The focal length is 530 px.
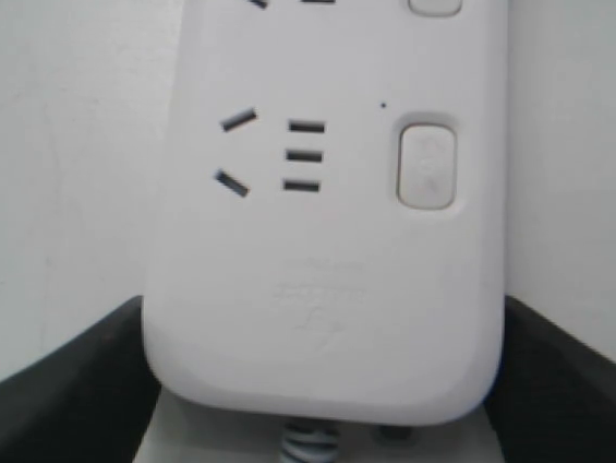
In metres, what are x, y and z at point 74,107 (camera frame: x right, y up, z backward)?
(-0.063, 0.034, -0.148)

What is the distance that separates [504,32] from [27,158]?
12.4 centimetres

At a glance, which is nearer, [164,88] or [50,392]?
[50,392]

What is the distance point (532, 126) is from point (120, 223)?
4.35 inches

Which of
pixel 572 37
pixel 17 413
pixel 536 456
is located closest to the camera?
pixel 17 413

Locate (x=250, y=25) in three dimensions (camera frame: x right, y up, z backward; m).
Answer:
(-0.012, 0.043, -0.113)

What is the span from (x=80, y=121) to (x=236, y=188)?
66 mm

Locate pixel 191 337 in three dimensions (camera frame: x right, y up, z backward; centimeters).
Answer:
(-2.2, -2.0, -10.2)

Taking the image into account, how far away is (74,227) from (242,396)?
7.2cm

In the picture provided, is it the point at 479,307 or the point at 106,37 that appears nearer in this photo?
the point at 479,307

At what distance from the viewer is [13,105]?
149 millimetres

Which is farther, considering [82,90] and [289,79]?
[82,90]

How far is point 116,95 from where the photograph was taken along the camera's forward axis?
0.147m

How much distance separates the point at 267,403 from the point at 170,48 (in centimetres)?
10.0

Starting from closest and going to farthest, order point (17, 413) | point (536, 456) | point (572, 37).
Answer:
point (17, 413)
point (536, 456)
point (572, 37)

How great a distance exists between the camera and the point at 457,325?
10.0 centimetres

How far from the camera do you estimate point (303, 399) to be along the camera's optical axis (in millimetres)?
99

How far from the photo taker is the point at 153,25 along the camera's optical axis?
150 millimetres

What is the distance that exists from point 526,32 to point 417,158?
6.5cm

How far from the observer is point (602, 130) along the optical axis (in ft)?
0.451

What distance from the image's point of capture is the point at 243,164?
0.107 m

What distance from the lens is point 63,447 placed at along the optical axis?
0.085 meters

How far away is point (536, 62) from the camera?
14.1cm
